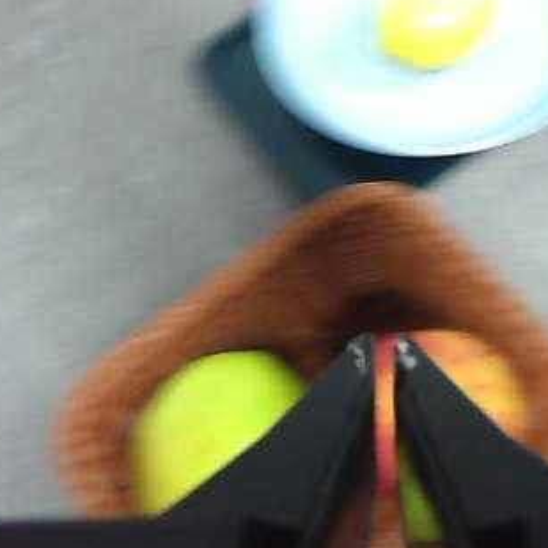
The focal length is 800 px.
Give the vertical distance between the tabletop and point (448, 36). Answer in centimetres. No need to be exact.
4
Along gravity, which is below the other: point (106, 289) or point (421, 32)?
point (106, 289)
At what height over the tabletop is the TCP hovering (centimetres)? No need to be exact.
27
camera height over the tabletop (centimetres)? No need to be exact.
40
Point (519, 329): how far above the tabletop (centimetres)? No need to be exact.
6
